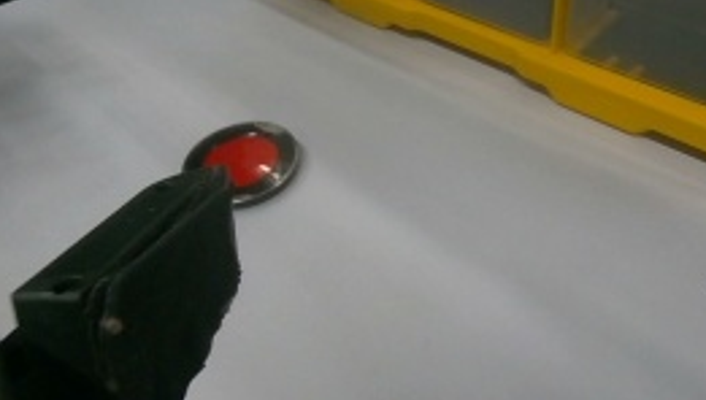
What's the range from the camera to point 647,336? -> 22.2 centimeters
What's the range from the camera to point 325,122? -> 34.6 centimeters
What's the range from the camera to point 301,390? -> 23.5 centimeters
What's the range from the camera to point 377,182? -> 30.5 centimeters
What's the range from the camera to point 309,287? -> 26.8 centimeters
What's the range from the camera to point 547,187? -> 28.4 centimeters
